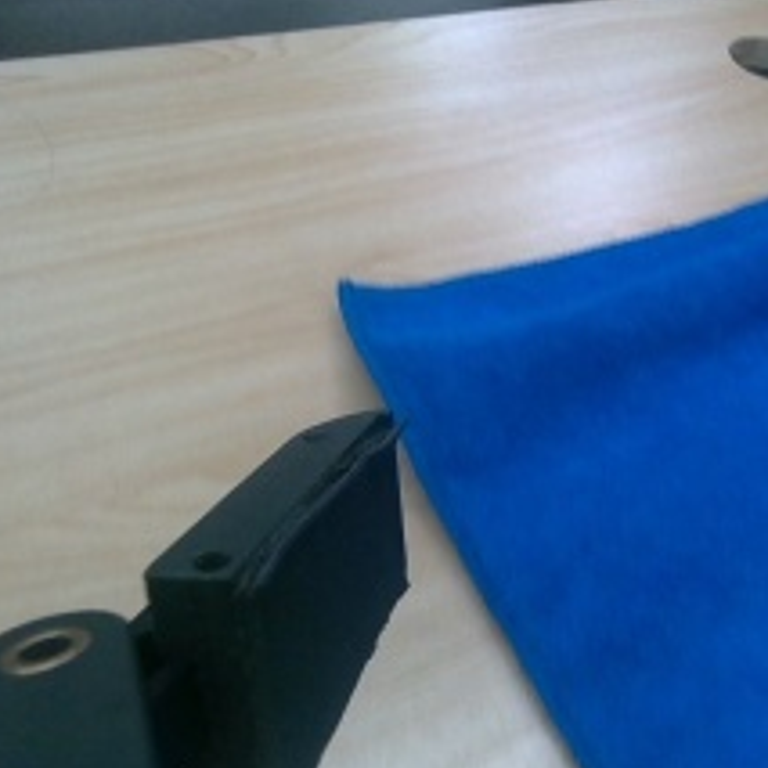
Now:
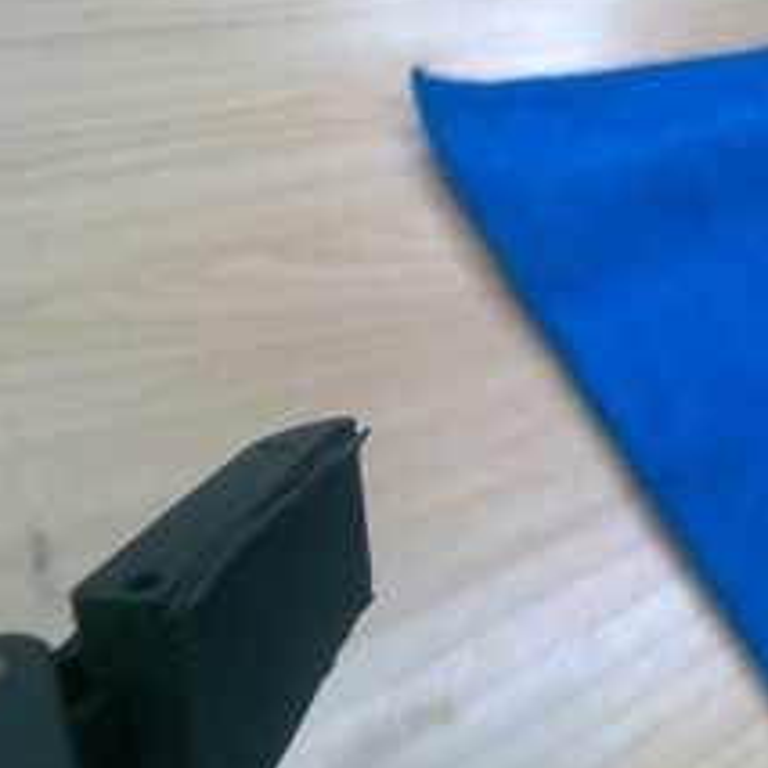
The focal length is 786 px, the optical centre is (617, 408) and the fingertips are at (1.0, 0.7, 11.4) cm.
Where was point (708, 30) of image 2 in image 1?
[655, 212]
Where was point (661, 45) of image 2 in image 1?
[605, 232]
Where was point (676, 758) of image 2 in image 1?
out of view
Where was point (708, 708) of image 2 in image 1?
out of view
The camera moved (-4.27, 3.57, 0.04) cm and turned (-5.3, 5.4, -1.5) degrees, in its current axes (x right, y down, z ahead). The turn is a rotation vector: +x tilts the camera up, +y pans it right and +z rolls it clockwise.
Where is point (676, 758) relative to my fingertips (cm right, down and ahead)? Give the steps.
Same point in image 1: out of view, so can't triangulate
Depth by eye ≈ 15.4 cm
Right of the camera = (x − centre x) × depth / focal length = (676 − 617) × 15.4 / 786 = 1.2 cm
Down from the camera = (y − centre y) × depth / focal length = (758 − 408) × 15.4 / 786 = 6.9 cm
Offset = (right, down, depth) − fingertips = (1.2, 6.9, 15.4) − (1.0, 0.7, 11.4) = (0.2, 6.2, 4.0) cm
Is that point where the fingertips would close? no
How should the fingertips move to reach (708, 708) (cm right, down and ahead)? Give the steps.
Same point in image 1: out of view, so can't triangulate
Depth by eye ≈ 16.1 cm
Right of the camera = (x − centre x) × depth / focal length = (708 − 617) × 16.1 / 786 = 1.9 cm
Down from the camera = (y − centre y) × depth / focal length = (708 − 408) × 16.1 / 786 = 6.1 cm
Offset = (right, down, depth) − fingertips = (1.9, 6.1, 16.1) − (1.0, 0.7, 11.4) = (0.9, 5.4, 4.7) cm
Is that point where the fingertips would close? no
